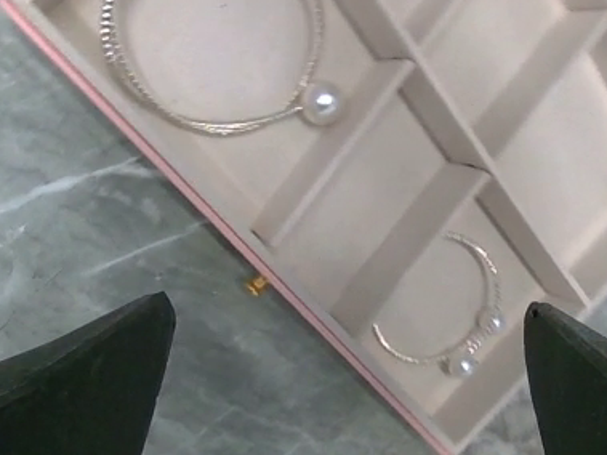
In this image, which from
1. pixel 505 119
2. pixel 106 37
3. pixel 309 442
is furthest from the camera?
pixel 309 442

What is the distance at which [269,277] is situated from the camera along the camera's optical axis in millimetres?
210

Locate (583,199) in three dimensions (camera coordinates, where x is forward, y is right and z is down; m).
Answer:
(0.271, 0.126, -0.013)

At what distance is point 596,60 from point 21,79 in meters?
0.217

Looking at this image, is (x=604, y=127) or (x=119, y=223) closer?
(x=119, y=223)

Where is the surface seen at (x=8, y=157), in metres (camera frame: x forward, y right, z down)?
(0.202, -0.090, -0.021)

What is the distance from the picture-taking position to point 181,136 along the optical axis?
214 millimetres

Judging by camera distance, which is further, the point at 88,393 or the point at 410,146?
the point at 410,146

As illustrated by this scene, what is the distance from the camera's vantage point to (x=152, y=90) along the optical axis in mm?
207

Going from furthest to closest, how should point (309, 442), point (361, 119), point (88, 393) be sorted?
point (309, 442) → point (361, 119) → point (88, 393)

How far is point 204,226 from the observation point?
22.5 cm

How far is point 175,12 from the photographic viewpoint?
204 mm

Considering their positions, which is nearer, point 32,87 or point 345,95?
point 32,87

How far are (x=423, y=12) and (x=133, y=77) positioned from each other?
0.103 meters

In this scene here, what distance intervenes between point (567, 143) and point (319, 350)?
13.8 centimetres

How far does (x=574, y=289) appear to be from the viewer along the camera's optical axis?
0.816 feet

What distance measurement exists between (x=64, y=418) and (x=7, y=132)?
0.125 m

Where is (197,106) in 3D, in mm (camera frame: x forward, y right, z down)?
(212, -34, -40)

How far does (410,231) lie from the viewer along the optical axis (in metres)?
0.237

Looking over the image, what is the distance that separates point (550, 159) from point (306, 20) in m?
0.121

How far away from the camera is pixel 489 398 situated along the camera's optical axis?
254mm

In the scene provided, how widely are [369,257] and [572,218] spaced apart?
10.1 centimetres

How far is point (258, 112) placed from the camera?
0.219 m
